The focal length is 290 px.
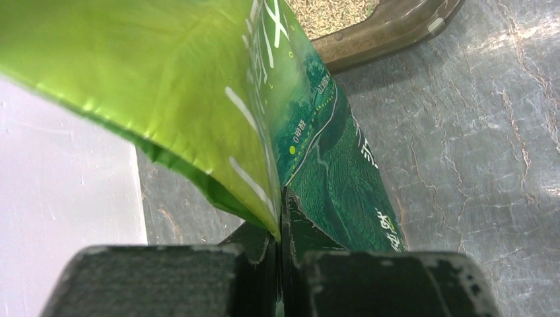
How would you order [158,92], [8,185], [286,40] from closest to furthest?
[158,92] → [286,40] → [8,185]

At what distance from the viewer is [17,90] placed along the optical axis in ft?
1.543

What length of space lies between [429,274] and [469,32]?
12.94 inches

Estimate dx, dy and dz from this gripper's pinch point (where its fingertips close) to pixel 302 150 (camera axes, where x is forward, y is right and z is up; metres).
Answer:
(0.013, 0.012, 0.024)

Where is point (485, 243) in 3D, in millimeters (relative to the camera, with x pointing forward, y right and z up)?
(286, 203, -85)

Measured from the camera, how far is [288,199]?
0.125 meters

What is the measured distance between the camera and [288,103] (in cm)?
15.2

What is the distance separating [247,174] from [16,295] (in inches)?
23.14

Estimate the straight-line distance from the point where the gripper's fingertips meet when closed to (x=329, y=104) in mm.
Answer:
82

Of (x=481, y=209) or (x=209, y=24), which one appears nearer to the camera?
(x=209, y=24)

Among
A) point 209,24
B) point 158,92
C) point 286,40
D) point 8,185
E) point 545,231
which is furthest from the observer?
point 8,185

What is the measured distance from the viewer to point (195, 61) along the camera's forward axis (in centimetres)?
7.8

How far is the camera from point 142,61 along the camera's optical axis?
0.067m

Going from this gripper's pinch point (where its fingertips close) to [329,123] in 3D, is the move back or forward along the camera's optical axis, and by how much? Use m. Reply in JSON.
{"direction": "forward", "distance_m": 0.048}

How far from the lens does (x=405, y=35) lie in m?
0.246

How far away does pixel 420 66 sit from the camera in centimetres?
30.5

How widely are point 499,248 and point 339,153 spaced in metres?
0.210

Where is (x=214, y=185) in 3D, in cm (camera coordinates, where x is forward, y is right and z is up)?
(7.6, -1.9, -0.7)

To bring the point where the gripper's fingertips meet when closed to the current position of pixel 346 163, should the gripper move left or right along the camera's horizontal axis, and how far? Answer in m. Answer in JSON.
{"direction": "right", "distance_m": 0.048}

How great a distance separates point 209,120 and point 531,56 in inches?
12.35

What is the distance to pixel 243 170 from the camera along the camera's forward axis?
0.086 metres

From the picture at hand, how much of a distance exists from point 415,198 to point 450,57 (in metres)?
0.153

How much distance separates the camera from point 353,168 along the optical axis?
22.2cm

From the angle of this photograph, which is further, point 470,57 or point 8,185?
point 8,185

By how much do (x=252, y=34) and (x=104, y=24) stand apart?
0.061 meters

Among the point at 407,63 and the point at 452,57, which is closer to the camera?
the point at 452,57

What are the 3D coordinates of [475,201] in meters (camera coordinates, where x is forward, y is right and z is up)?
(0.288, 0.194, -0.043)
